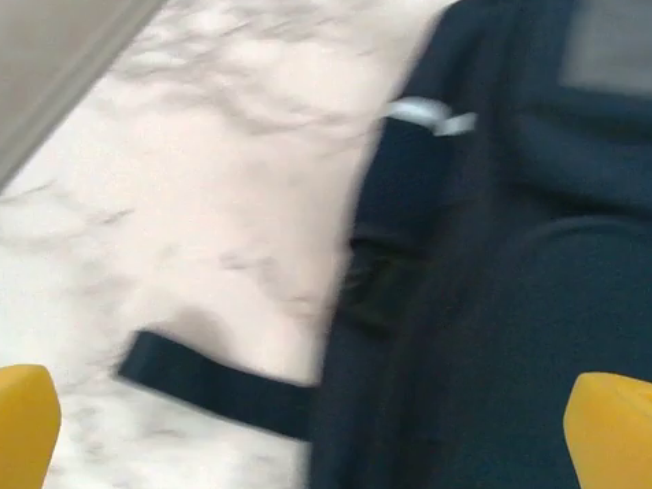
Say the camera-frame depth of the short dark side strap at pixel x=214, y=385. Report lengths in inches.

10.0 inches from the camera.

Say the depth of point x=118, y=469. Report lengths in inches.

9.5 inches from the camera.

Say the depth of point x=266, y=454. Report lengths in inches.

9.6 inches from the camera.

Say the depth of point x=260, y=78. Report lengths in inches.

13.2 inches from the camera.

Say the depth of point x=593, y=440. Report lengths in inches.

3.5 inches from the camera.

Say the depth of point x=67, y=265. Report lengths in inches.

11.2 inches from the camera.

